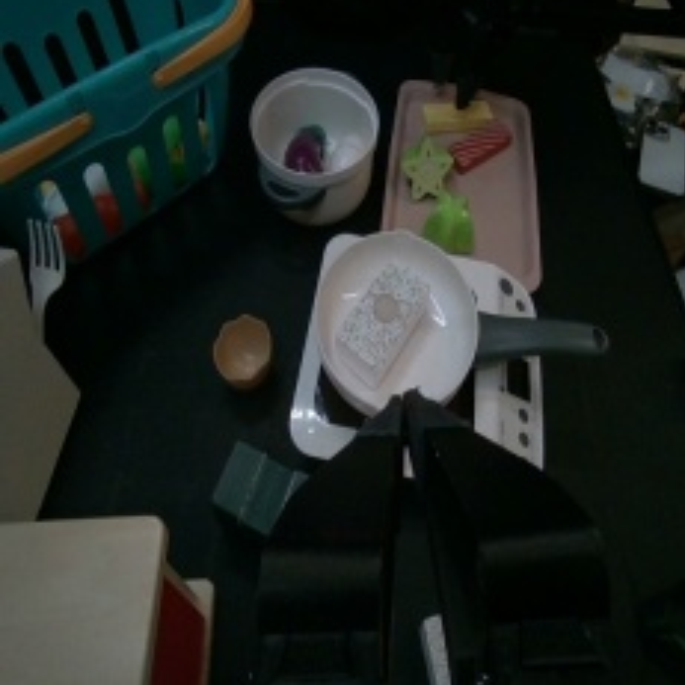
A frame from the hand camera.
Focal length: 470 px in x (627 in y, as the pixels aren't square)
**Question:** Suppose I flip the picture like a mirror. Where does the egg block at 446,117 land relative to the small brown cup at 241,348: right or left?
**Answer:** left

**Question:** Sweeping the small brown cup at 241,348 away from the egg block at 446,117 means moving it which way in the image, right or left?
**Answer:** left

